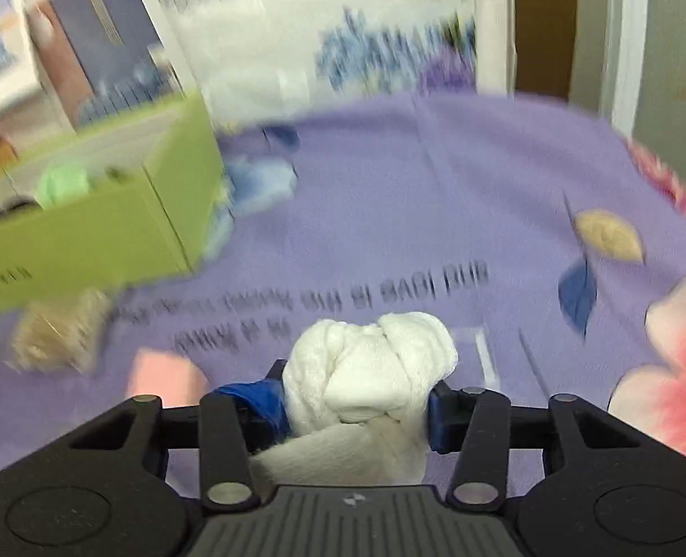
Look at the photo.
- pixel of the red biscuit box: can't see any red biscuit box
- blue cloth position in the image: (260, 183)
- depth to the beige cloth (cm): 24.5
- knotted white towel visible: yes
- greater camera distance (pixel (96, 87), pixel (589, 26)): pixel (589, 26)
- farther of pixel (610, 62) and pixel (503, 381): pixel (610, 62)
